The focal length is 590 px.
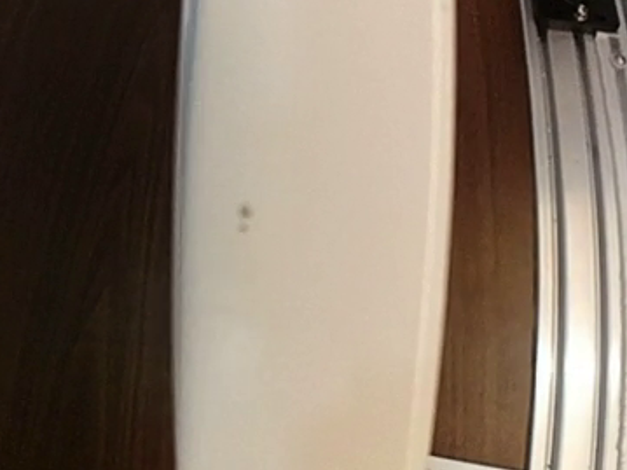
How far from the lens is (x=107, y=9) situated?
440 mm

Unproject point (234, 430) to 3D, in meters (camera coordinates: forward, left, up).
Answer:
(0.060, 0.008, -0.021)

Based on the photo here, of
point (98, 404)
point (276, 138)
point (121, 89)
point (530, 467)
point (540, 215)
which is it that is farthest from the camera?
point (121, 89)

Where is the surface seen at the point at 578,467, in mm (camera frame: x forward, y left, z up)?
(309, -159, -138)

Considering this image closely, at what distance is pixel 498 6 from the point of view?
41.7 centimetres

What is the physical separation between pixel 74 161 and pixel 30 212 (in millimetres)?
48

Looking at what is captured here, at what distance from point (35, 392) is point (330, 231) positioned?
0.35m

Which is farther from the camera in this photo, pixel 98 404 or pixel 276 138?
pixel 98 404

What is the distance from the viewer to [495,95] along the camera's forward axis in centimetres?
39.2

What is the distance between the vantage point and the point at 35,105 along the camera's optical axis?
41.4cm

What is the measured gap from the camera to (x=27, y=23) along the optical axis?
44.4 cm

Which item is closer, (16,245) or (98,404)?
(98,404)

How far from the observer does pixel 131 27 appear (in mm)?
432

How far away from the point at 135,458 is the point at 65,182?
7.74 inches

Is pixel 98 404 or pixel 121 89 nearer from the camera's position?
pixel 98 404

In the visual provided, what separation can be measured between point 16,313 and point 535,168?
36.2 centimetres

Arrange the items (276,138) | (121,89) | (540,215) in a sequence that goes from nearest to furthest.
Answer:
(276,138) → (540,215) → (121,89)

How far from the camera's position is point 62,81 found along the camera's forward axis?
1.377 feet

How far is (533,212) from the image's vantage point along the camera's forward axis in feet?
1.19

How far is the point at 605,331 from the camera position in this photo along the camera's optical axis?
0.33 meters

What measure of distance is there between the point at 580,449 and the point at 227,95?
33.7cm

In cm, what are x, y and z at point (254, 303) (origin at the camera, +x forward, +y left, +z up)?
(5.9, 0.6, -0.7)

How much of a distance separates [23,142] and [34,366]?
0.17 metres
